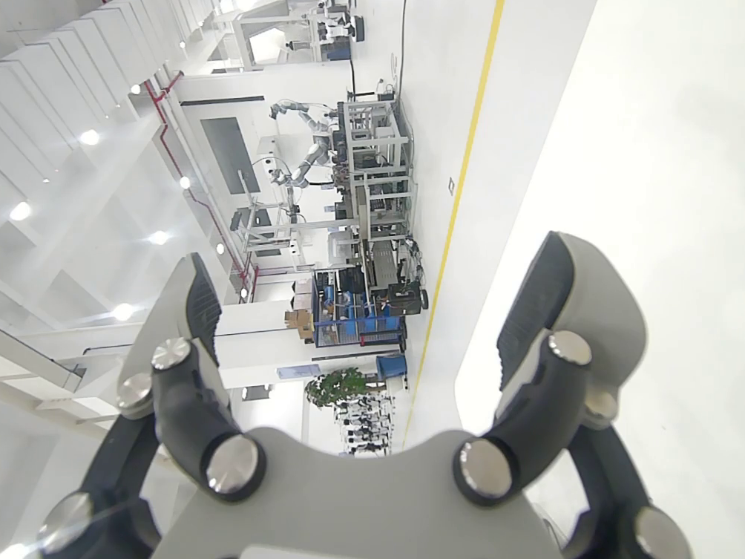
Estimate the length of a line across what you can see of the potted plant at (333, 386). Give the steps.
Real size ≈ 113.8 cm
Edge pixels: (306, 396), (367, 376)
Size in the image = √((367 - 306)² + (396 - 376)²) = 64 px
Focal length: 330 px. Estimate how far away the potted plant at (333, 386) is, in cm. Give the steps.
Distance from the camera = focal length × real size / size in the image = 330 × 113.8 / 64 = 586.8 cm
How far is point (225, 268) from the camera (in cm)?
720.6
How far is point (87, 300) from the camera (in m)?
4.668
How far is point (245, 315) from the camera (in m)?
6.460
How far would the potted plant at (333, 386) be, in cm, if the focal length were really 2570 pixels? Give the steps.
Distance from the camera = focal length × real size / size in the image = 2570 × 113.8 / 64 = 4569.8 cm
